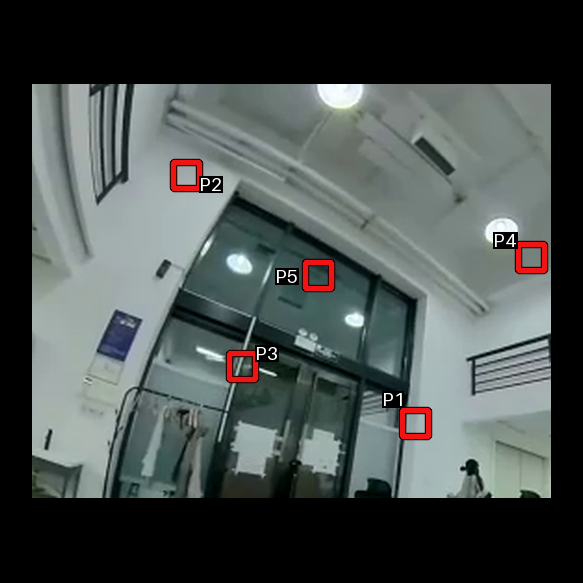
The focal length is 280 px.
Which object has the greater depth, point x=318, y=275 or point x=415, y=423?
point x=318, y=275
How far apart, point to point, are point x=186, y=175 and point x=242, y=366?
238 cm
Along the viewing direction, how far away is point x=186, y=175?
362 cm
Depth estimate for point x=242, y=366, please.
308 cm
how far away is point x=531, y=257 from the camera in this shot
402 cm
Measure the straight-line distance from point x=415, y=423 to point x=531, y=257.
375 cm
